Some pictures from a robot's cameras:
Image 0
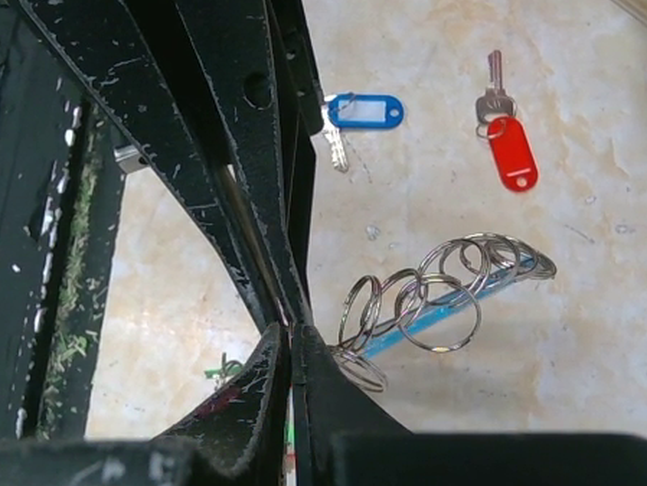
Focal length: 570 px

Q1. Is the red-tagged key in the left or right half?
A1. right

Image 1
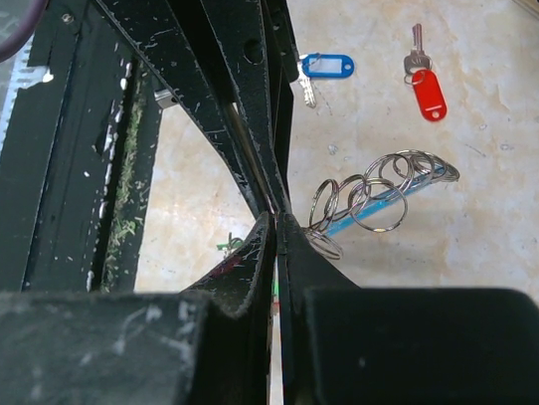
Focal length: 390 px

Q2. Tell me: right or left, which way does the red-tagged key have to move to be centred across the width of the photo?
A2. left

